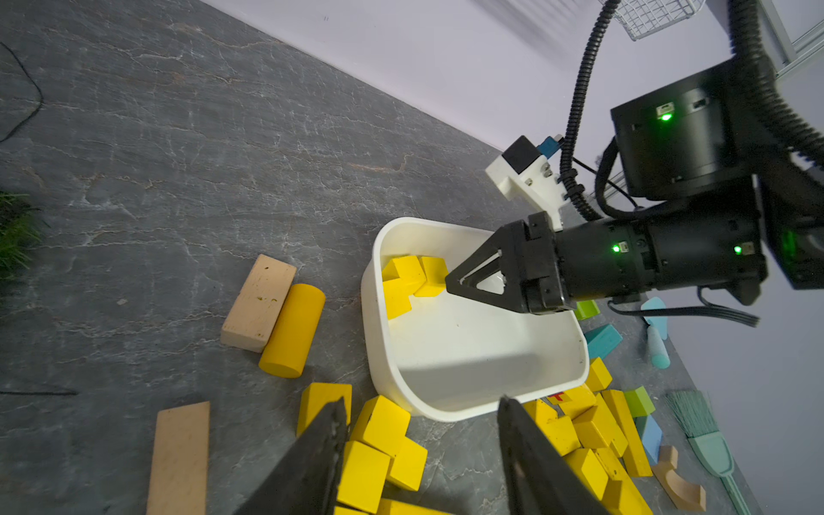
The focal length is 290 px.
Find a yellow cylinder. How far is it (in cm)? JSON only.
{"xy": [292, 329], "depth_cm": 21.0}
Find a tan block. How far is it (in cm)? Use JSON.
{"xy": [259, 303], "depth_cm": 20.7}
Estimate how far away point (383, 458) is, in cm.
19.8
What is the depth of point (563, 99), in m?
0.595
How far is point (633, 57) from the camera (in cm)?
55.3
